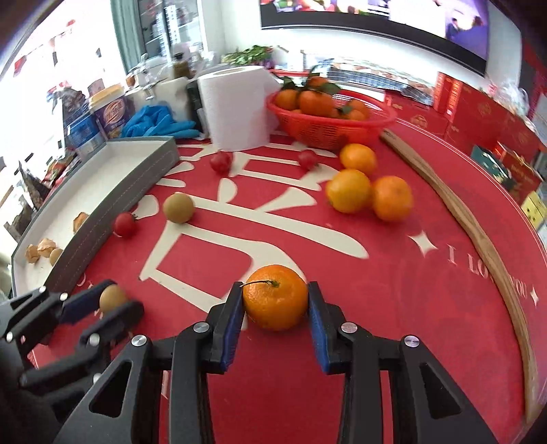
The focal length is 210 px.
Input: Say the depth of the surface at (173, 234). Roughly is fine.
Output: 7 in
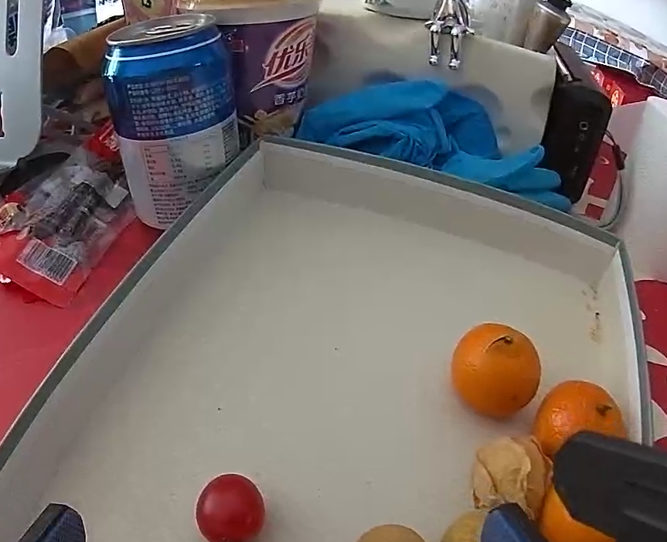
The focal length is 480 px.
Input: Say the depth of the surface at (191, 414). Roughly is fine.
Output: 7 in
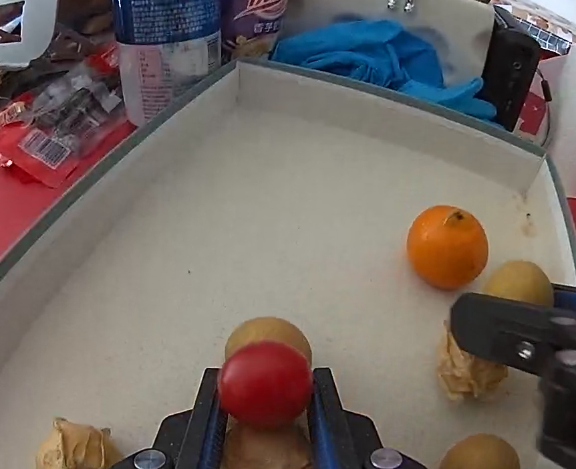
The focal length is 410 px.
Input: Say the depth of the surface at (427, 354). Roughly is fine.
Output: 6 in
